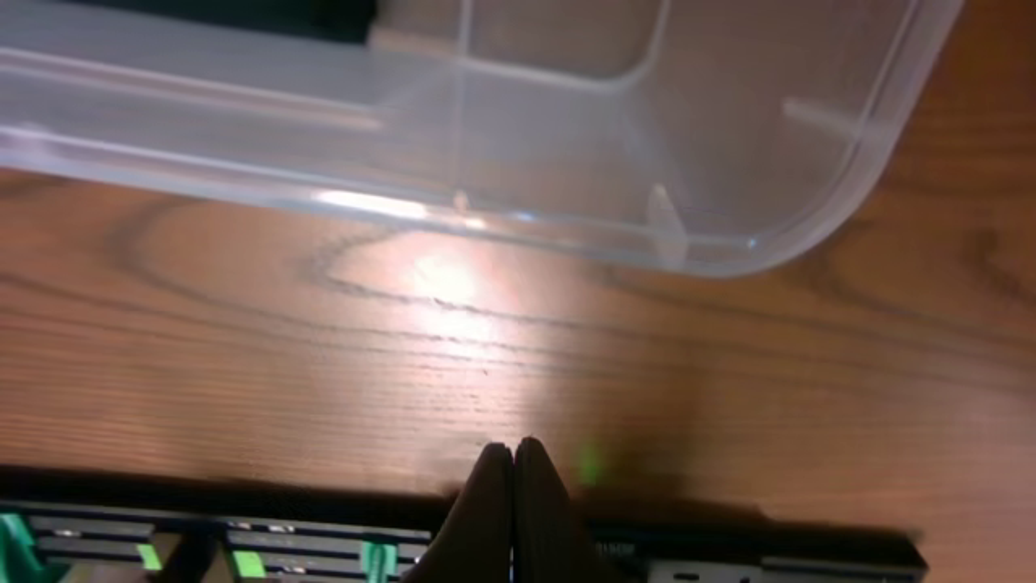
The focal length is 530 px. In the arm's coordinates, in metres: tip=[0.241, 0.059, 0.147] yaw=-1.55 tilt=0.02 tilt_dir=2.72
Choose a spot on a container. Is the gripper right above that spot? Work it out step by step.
Container: at (641, 131)
Spot straight below the gripper: (518, 214)
Offset right in the image ≈ 0.052 m
Offset up in the image ≈ 0.037 m
Image right, in the arm's axes = (cos(yaw), sin(yaw)) = (cos(-1.55), sin(-1.55)) = (0.021, -1.000)
Image up, in the arm's axes = (-sin(yaw), cos(yaw)) = (1.000, 0.021)
Move = offset right × image right + offset up × image up = 0.052 × (0.021, -1.000) + 0.037 × (1.000, 0.021) = (0.038, -0.051) m
Goal = tip + move = (0.241, 0.059) + (0.038, -0.051) = (0.279, 0.008) m
Length of the move = √(0.038² + (-0.051)²) = 0.064 m
Lined up (within 0.02 m)? 0.064 ≥ 0.02, so no
